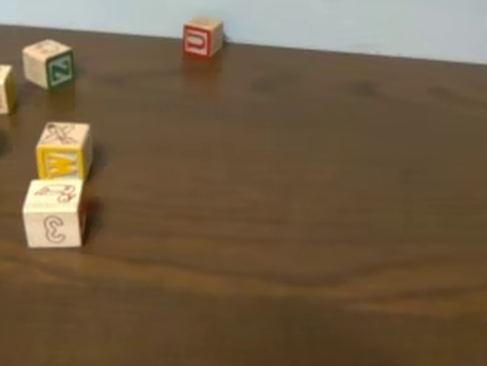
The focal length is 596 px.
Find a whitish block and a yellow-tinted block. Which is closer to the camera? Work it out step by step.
Whitish block: pixel (55, 211), depth ≈ 33.0 cm
Yellow-tinted block: pixel (63, 152), depth ≈ 38.1 cm
Comparison: 33.0 < 38.1
Closer to the camera: whitish block
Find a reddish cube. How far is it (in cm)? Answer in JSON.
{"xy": [198, 37], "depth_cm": 56.4}
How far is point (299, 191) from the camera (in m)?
0.41
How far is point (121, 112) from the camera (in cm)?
47.9
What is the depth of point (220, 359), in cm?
28.8
